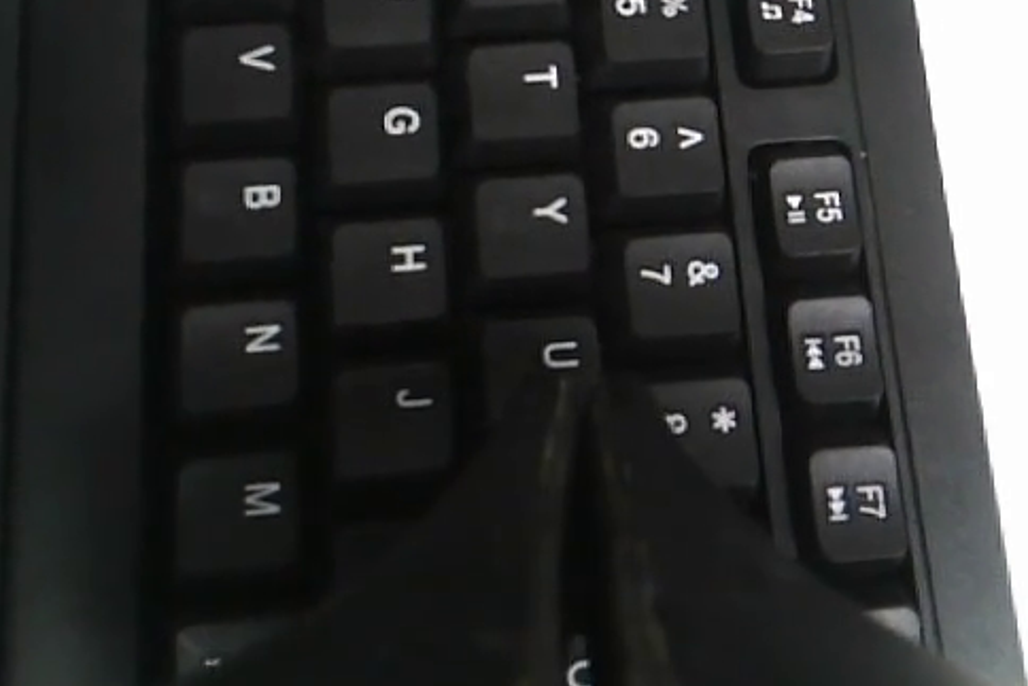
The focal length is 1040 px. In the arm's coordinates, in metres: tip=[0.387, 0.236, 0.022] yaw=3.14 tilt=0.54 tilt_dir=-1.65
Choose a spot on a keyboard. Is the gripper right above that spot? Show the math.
Keyboard: pixel (360, 83)
Where the gripper would land: (574, 496)
Offset right in the picture ≈ -0.030 m
Offset up in the picture ≈ 0.054 m
Picture right, in the arm's axes = (cos(yaw), sin(yaw)) = (cos(3.14), sin(3.14)) = (-1.000, 0.002)
Picture up, in the arm's axes = (-sin(yaw), cos(yaw)) = (-0.002, -1.000)
Move = offset right × picture right + offset up × picture up = -0.030 × (-1.000, 0.002) + 0.054 × (-0.002, -1.000) = (0.030, -0.054) m
Goal = tip + move = (0.387, 0.236) + (0.030, -0.054) = (0.417, 0.182) m
Length of the move = √(0.030² + (-0.054)²) = 0.062 m
Lined up (within 0.02 m)? 0.062 ≥ 0.02, so no
